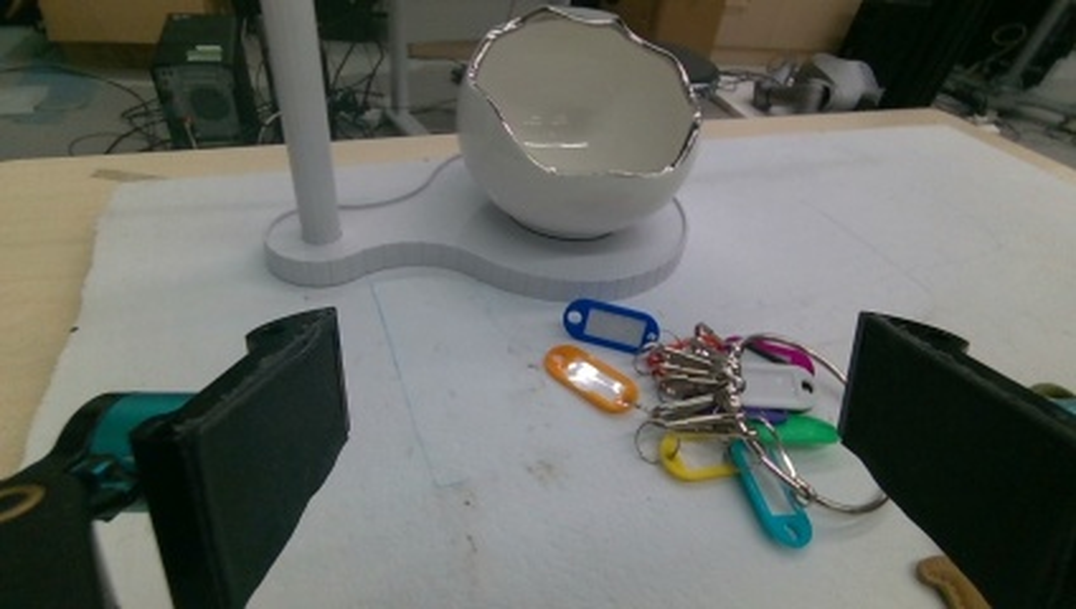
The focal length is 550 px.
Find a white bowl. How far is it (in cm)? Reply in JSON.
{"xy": [577, 112], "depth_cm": 35.4}
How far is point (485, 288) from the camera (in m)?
0.301
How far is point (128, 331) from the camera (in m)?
0.249
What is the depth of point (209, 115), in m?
1.306
